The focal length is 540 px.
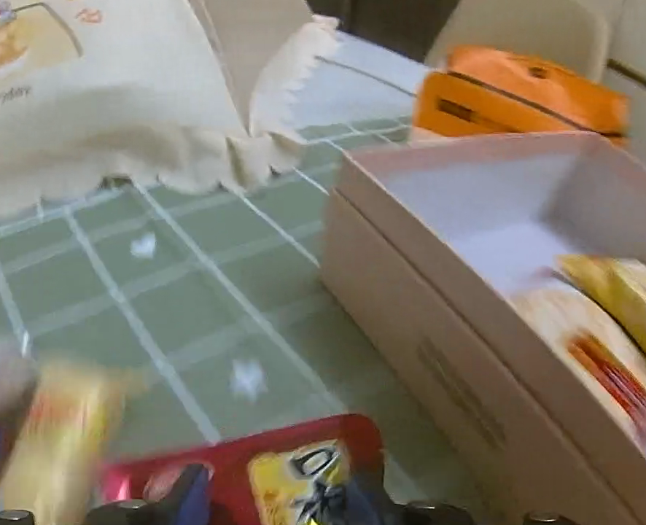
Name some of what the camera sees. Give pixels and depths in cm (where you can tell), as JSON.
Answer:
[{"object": "red snack packet", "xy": [302, 489]}, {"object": "table", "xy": [127, 277], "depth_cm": 24.7}]

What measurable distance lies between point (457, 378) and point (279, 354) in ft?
0.248

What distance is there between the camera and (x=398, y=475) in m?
0.181

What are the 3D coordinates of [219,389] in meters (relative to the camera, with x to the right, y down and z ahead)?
(-0.040, 0.048, 0.202)

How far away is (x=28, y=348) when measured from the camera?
0.672 ft

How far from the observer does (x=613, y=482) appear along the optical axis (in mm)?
127

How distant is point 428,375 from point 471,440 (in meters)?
0.029

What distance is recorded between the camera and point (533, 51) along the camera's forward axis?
3.342 feet

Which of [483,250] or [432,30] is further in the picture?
[432,30]

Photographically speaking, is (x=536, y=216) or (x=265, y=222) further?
(x=536, y=216)

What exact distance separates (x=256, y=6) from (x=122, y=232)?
16.87 inches

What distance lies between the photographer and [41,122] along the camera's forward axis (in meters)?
0.285

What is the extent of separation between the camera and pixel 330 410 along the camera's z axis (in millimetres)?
200

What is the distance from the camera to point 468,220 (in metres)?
0.294

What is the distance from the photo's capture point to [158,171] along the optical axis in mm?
318

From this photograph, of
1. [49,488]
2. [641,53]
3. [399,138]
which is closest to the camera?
[49,488]

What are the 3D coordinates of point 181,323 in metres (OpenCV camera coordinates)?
(-0.061, 0.025, 0.227)

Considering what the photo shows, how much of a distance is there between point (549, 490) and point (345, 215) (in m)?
0.132
